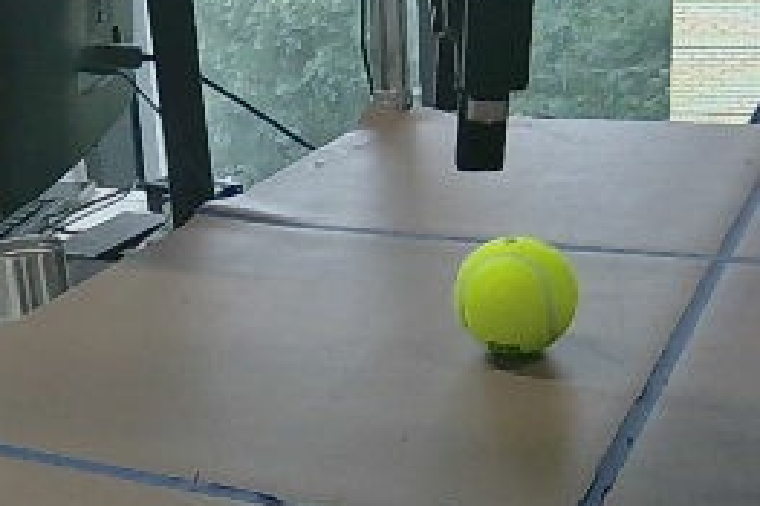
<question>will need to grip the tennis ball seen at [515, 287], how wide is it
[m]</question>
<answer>0.066 meters</answer>
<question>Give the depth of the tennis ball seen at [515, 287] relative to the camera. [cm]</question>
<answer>73.0 centimeters</answer>
